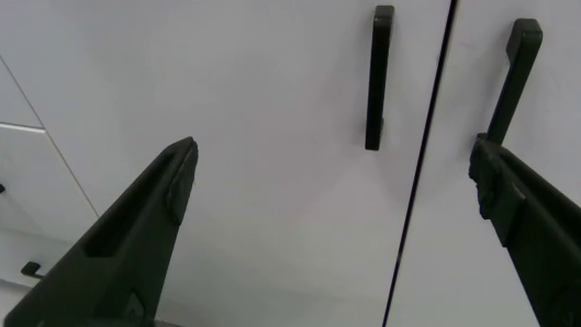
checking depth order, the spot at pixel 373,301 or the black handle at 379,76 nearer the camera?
the black handle at 379,76
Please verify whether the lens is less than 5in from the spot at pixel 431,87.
no
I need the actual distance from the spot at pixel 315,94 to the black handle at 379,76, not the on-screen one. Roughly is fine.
2in
